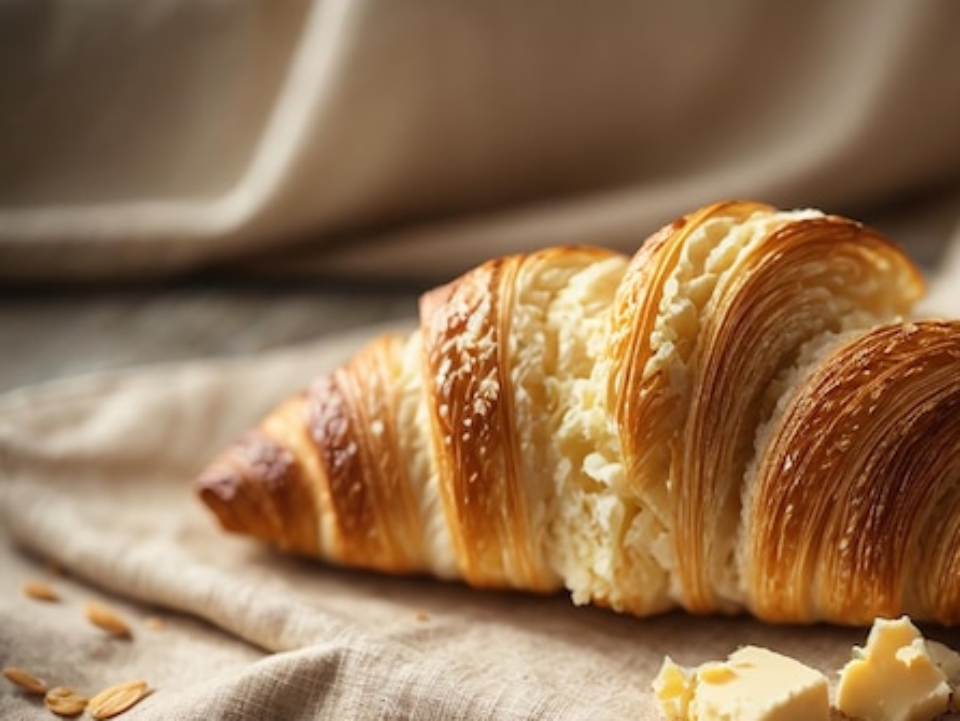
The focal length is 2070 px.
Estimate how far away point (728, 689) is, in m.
0.29
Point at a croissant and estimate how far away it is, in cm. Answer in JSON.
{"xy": [722, 444], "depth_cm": 31.6}
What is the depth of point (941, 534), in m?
0.32
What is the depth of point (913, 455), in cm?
31.1
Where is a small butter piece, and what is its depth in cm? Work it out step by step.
Location: (747, 704)
Opposite edges: (653, 687), (827, 715)
Size in the image = sqrt((827 - 653)^2 + (715 - 687)^2) = 176 px
Actual size: about 2.5 cm
Distance from the camera = focal length * actual size / size in the image = 2070 * 2.5 / 176 = 29.4 cm
